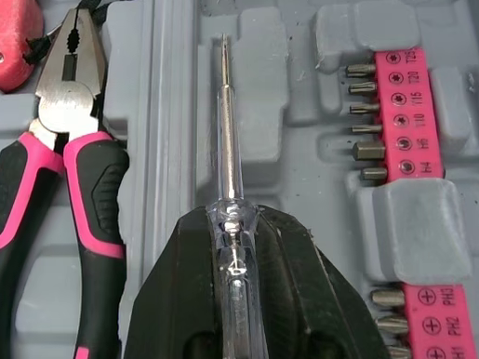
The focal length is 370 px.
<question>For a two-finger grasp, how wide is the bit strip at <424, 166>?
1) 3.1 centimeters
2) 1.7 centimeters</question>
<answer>2) 1.7 centimeters</answer>
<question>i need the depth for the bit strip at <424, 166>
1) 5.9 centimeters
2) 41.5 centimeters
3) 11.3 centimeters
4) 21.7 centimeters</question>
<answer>3) 11.3 centimeters</answer>
